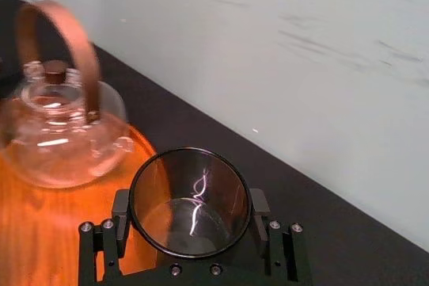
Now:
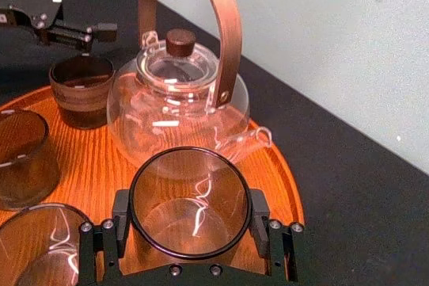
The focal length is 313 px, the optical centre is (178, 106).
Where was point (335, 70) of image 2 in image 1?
[206, 79]
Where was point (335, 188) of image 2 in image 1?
hidden
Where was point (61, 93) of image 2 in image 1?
out of view
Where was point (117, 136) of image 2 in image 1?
[9, 159]
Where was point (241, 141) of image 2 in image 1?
[113, 150]
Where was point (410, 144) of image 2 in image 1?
[262, 134]
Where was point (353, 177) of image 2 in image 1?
hidden
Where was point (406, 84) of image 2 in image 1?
[252, 88]
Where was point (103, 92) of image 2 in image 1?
out of view
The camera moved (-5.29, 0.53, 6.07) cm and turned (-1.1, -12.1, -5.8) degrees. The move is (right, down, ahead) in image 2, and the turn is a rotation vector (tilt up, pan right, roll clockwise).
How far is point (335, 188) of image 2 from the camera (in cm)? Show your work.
In image 1: hidden, so can't triangulate
Estimated depth ≈ 30.5 cm
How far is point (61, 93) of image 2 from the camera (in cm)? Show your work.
In image 1: out of view, so can't triangulate
Estimated depth ≈ 31.9 cm
